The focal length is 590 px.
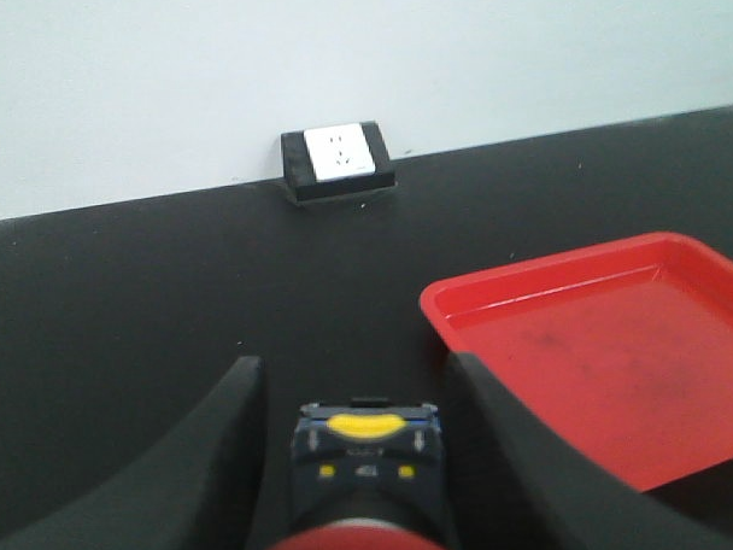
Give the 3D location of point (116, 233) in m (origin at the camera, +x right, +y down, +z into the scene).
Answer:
(-0.324, -0.054, 0.768)

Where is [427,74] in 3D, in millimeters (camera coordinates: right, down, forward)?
(92, -304, 891)

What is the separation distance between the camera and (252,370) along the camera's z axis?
0.11 m

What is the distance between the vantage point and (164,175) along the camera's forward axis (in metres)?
0.84

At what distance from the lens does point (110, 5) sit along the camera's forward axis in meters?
0.70

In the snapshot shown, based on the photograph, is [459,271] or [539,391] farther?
[459,271]

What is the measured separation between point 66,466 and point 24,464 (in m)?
0.03

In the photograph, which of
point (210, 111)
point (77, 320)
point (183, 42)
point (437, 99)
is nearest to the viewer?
point (77, 320)

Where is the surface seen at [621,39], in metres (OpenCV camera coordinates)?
(0.417, -0.386, 0.969)

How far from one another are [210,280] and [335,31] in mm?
391

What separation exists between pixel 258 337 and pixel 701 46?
0.93m

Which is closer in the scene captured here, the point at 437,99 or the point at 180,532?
the point at 180,532

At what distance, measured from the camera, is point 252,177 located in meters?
0.89

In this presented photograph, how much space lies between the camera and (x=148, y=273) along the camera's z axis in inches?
27.23

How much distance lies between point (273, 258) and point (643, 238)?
42.4 centimetres

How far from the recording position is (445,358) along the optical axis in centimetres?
56.1

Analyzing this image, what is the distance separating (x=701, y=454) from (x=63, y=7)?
786 mm

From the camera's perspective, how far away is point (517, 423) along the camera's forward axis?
0.09m

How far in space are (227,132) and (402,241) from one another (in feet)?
1.01

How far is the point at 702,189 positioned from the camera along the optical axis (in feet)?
2.75

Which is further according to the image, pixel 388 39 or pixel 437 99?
pixel 437 99

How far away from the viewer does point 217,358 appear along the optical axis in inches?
22.40

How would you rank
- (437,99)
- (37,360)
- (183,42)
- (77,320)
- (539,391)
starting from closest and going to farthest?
(539,391)
(37,360)
(77,320)
(183,42)
(437,99)
